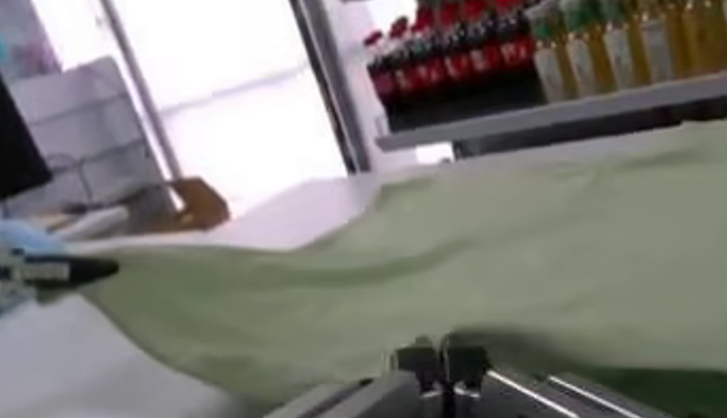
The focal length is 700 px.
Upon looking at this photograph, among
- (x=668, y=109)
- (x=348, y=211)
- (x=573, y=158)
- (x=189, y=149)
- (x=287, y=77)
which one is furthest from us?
(x=189, y=149)

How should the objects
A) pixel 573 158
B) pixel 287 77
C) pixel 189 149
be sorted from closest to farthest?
pixel 573 158
pixel 287 77
pixel 189 149

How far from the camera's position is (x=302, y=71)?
2.73 meters

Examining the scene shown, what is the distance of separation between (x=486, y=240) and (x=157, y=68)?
2938 millimetres

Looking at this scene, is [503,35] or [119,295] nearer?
[119,295]

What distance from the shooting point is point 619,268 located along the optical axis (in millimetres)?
461

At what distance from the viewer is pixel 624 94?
4.142 feet

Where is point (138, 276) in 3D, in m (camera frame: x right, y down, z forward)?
(-0.159, 0.049, 0.519)

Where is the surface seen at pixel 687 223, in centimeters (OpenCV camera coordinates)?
(23.4, 1.1, 48.8)

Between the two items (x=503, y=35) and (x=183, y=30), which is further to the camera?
(x=183, y=30)

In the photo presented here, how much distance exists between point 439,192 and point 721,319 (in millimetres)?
403

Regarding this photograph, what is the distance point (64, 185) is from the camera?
3.27 m

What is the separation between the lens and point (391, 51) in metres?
1.60

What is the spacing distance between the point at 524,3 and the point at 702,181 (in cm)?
95.5

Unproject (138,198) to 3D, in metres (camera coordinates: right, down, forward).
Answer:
(-1.040, -0.050, 3.382)

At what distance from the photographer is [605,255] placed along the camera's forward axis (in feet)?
1.59

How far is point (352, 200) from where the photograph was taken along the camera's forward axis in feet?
3.06

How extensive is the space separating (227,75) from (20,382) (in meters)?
2.39

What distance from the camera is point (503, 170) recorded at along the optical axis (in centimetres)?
77.4

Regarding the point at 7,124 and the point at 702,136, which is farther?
the point at 7,124

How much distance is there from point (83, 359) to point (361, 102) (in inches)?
76.99

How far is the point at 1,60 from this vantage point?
11.507ft

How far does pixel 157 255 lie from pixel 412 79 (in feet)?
3.72
